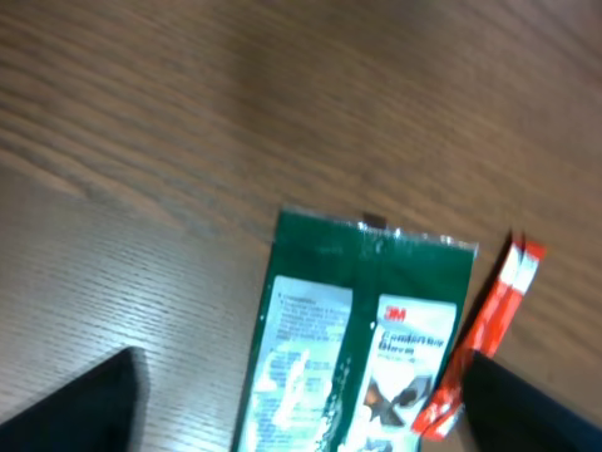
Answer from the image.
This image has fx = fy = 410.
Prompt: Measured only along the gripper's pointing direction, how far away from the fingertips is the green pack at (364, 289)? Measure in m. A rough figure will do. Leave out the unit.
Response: 0.15

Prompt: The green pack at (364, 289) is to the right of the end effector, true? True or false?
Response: true

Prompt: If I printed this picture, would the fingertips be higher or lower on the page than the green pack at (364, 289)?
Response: lower

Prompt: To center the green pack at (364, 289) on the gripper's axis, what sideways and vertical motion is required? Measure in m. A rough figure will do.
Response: right 0.04 and down 0.08

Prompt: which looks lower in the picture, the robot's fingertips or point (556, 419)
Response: point (556, 419)

